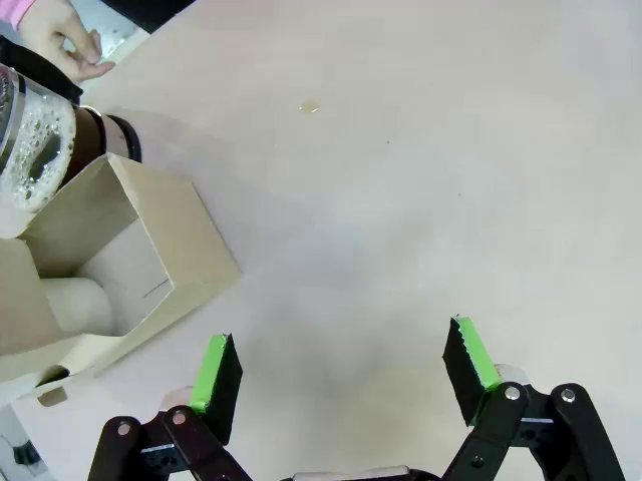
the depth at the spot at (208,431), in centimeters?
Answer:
Approx. 8 centimeters.
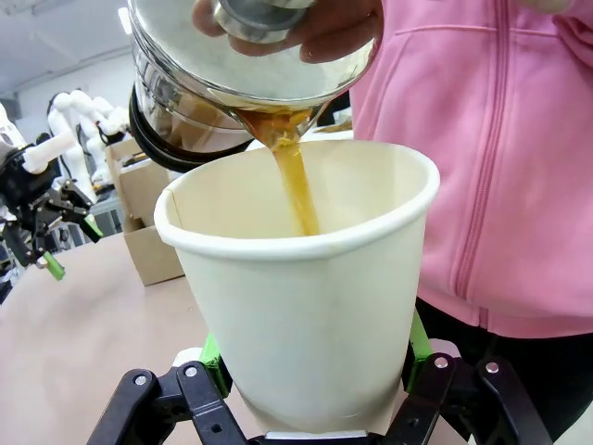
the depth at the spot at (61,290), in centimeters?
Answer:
Approx. 53 centimeters.
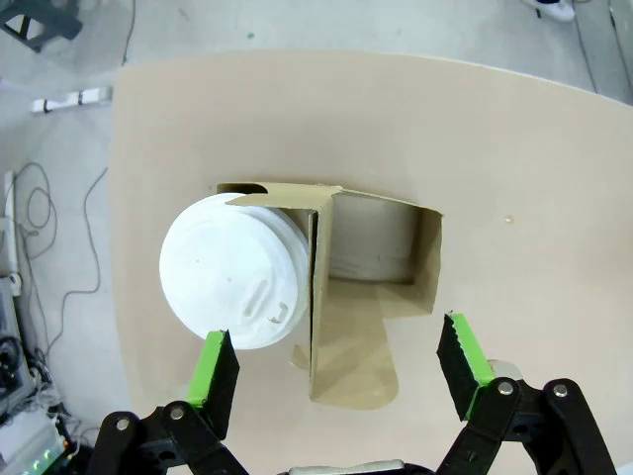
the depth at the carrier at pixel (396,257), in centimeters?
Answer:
Approx. 36 centimeters.
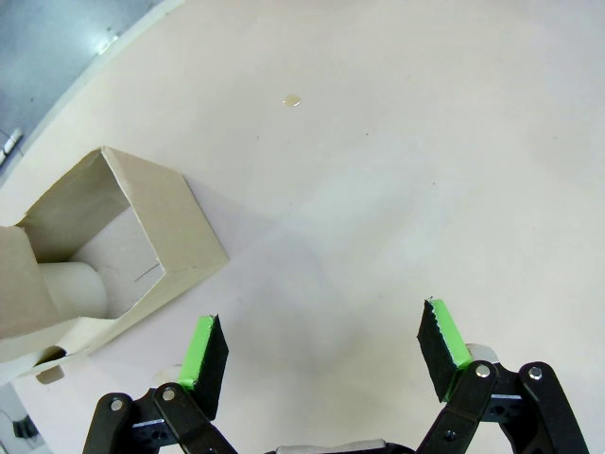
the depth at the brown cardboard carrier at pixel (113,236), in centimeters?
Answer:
Approx. 27 centimeters.
